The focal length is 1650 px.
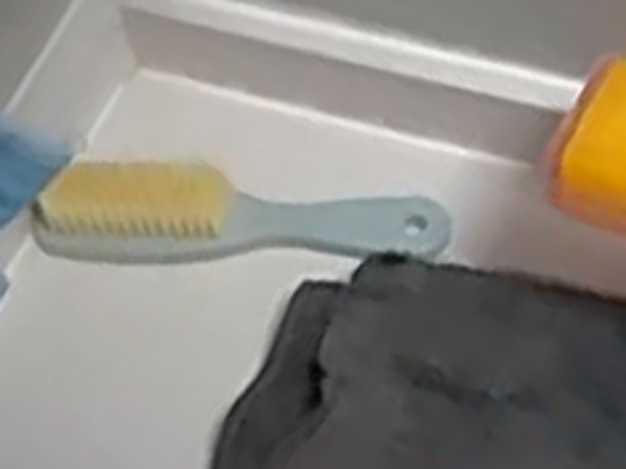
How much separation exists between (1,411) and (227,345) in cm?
9.3

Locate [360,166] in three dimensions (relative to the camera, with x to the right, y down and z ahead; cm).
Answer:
(2.1, -3.0, 73.1)

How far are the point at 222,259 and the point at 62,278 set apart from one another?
0.066 metres

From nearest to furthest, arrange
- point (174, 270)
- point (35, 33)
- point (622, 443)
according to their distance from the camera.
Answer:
point (622, 443)
point (174, 270)
point (35, 33)

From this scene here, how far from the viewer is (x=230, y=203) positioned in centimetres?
68.5

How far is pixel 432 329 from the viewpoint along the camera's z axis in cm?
63.2

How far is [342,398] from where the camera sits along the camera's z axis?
62.4cm

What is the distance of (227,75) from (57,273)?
12.2 cm

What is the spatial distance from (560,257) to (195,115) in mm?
178

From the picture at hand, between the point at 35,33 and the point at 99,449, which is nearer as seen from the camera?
the point at 99,449

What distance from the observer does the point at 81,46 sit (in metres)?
0.758

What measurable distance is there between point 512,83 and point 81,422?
0.733 ft

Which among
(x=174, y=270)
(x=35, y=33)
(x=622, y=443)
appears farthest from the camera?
(x=35, y=33)

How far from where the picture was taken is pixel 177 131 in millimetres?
762

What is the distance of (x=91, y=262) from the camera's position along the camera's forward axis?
687 millimetres

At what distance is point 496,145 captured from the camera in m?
0.702

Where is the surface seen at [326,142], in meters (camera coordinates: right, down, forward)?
(0.006, -0.040, 0.733)

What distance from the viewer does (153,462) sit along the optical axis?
0.629 m

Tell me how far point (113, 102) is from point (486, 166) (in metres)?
0.178

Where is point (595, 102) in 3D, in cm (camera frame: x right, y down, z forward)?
(9.9, -4.6, 58.2)

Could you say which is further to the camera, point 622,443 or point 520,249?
point 520,249

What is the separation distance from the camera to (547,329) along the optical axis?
0.630 meters
